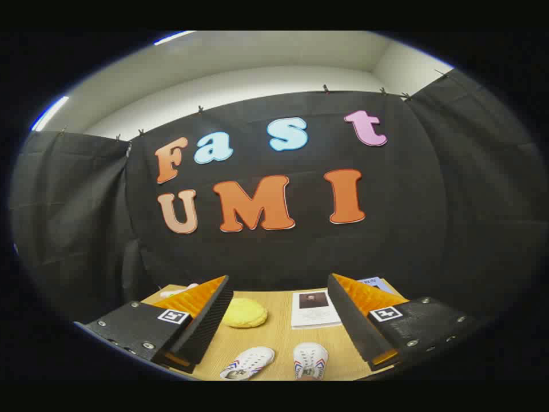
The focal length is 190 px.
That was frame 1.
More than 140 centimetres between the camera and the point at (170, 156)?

no

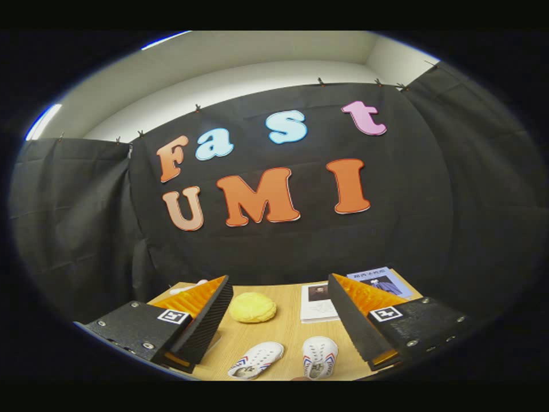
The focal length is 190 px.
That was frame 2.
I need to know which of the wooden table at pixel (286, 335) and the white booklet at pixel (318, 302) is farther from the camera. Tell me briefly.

The white booklet is the farther one.

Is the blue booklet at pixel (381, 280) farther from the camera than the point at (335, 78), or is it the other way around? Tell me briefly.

It would be the point at (335, 78).

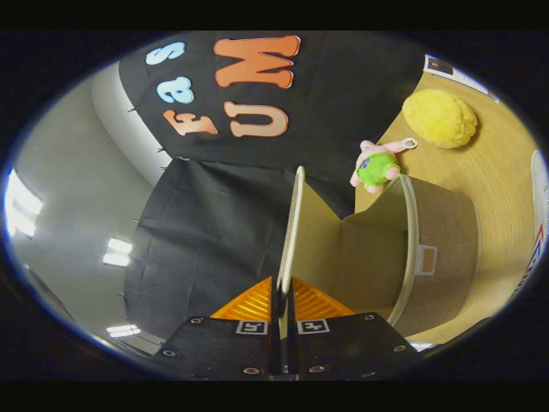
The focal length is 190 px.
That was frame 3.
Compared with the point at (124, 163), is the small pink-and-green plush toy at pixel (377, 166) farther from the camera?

no

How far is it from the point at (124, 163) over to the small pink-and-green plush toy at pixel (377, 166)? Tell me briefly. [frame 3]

Estimated: 171.4 centimetres.

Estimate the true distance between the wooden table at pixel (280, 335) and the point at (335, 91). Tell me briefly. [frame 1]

It comes to 129.3 centimetres.

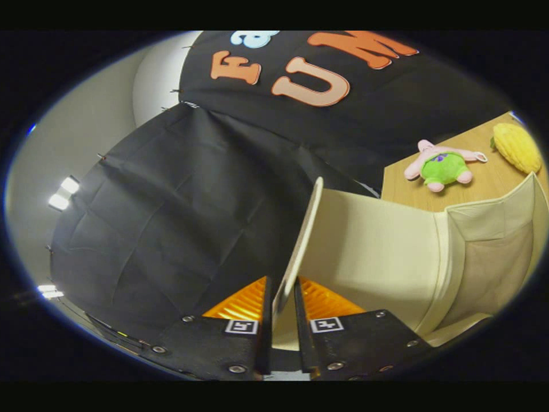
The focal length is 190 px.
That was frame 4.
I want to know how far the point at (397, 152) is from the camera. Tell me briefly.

64.4 centimetres, roughly.

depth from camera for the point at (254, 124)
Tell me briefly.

About 88.9 centimetres from the camera.

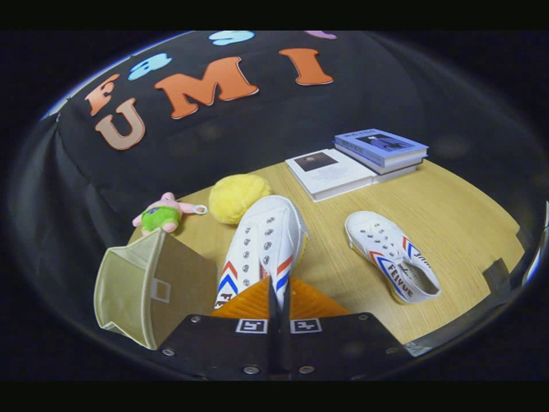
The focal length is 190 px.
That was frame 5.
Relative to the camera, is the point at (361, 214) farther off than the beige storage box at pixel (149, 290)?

yes

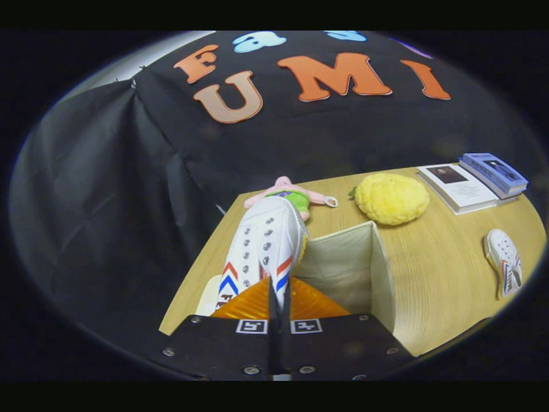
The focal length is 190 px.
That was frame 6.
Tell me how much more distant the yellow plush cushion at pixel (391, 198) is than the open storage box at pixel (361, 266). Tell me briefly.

The yellow plush cushion at pixel (391, 198) is 5.4 centimetres farther back.

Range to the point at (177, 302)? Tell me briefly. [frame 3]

Maybe 77.0 centimetres.

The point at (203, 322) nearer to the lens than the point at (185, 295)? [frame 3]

yes

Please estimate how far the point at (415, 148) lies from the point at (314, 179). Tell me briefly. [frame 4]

Roughly 50.4 centimetres in a straight line.

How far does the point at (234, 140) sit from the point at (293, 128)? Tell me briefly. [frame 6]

approx 25.7 centimetres

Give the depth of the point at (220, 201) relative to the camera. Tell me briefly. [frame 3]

Roughly 103.4 centimetres.

